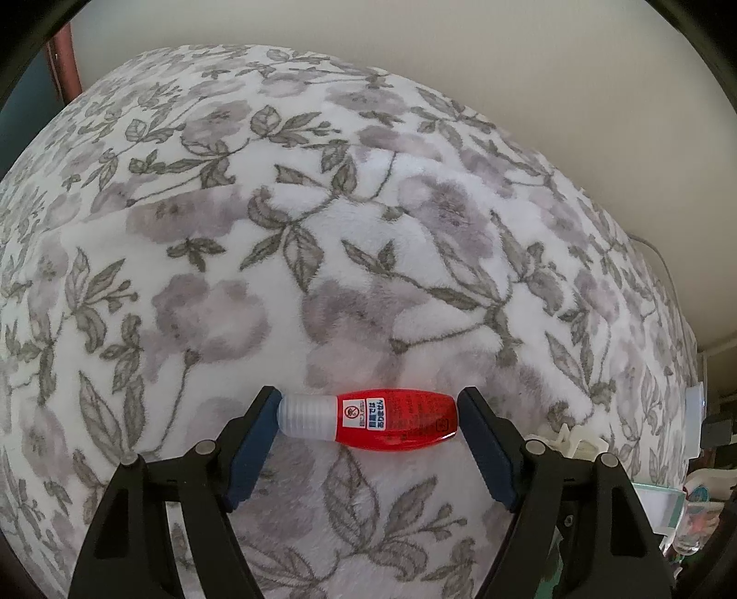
Euclidean distance the floral blanket at (x=323, y=231) to the red bottle at (x=385, y=417):
9.9 centimeters.
distance camera to the red bottle at (x=385, y=417):
10.6 centimeters.
relative depth the floral blanket at (x=323, y=231) wrt the surface at (x=365, y=394):
3.3 centimeters.
the surface at (x=442, y=167) depth estimate:
18.5 centimeters.
more remote of the surface at (x=429, y=511) and the surface at (x=441, y=235):
The surface at (x=441, y=235).
camera-to-surface at (x=295, y=155) distance:
16.7 centimeters.
3D distance between the surface at (x=365, y=394) and the surface at (x=441, y=235):
10.5 centimeters.
